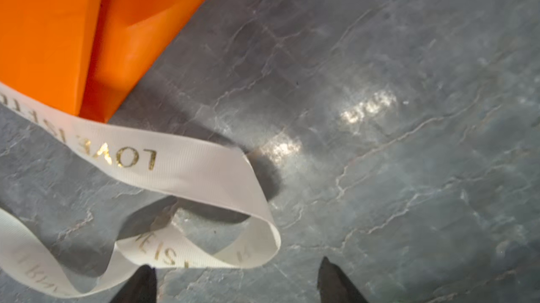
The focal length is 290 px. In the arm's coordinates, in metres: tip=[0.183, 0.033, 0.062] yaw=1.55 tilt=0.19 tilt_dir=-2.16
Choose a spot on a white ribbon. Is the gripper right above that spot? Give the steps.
White ribbon: pixel (192, 169)
Going straight down, the gripper lands at: (250, 185)
Gap right in the image: about -0.024 m
Gap up in the image: about 0.015 m
Image right, in the arm's axes = (cos(yaw), sin(yaw)) = (cos(1.55), sin(1.55)) = (0.021, 1.000)
Image up, in the arm's axes = (-sin(yaw), cos(yaw)) = (-1.000, 0.021)
Move = gap right * image right + gap up * image up = -0.024 * (0.021, 1.000) + 0.015 * (-1.000, 0.021) = (-0.016, -0.024) m
Target = tip + move = (0.183, 0.033) + (-0.016, -0.024) = (0.167, 0.009) m
Distance to move = sqrt((-0.016)^2 + (-0.024)^2) = 0.029 m
Lined up (within 0.02 m)? 0.029 >= 0.02, so no
